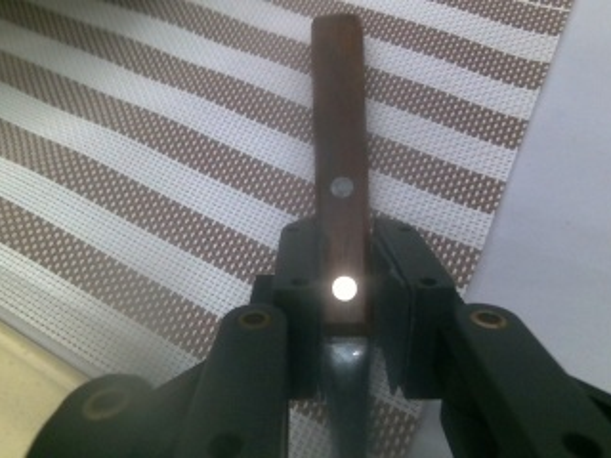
The surface at 8,226: less than 20 cm from camera? Yes
The surface at 251,132: less than 7.6 cm from camera? No
The surface at 193,159: less than 6 cm from camera? No
The surface at 577,315: less than 20 cm from camera? Yes
